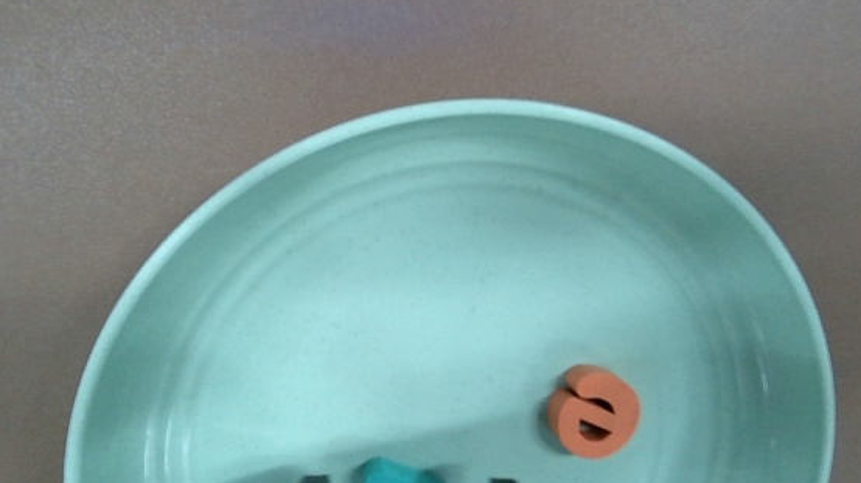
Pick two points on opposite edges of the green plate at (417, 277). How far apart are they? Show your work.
Physical span ≈ 18.7 cm
Opposite edges: (81, 382), (832, 382)
Apparent span = 832 − 81 = 751 px
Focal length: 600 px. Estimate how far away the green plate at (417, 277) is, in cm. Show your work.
Distance = focal length × physical span / apparent span = 600 × 18.7 / 751 = 14.9 cm
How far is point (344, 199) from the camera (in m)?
0.15
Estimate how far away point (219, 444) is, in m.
0.16
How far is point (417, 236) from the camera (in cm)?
15.8
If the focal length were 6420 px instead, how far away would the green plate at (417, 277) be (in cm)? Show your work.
Distance = focal length × physical span / apparent span = 6420 × 18.7 / 751 = 159.9 cm
